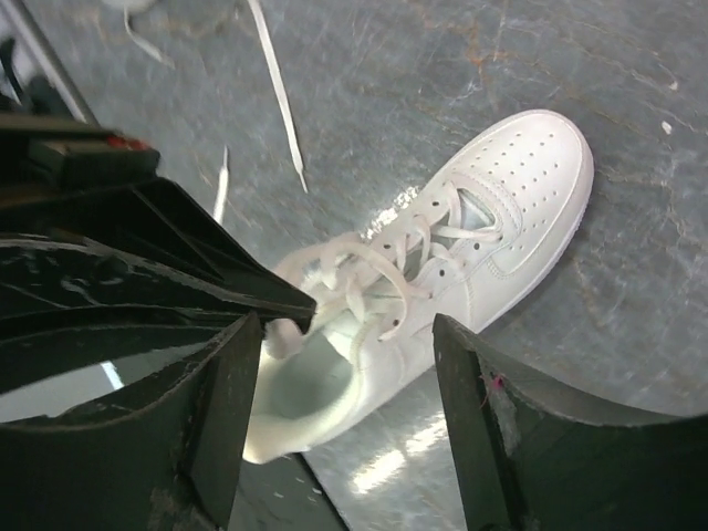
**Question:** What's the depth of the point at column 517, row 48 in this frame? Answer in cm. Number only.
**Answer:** 31.1

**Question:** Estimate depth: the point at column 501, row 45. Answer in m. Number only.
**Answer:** 0.315

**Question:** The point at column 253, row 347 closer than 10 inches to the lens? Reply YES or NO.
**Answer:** YES

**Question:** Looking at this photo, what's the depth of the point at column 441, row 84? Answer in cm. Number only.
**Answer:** 32.8

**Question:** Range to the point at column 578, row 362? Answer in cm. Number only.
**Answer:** 28.9

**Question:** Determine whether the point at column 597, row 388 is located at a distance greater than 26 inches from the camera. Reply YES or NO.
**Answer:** NO

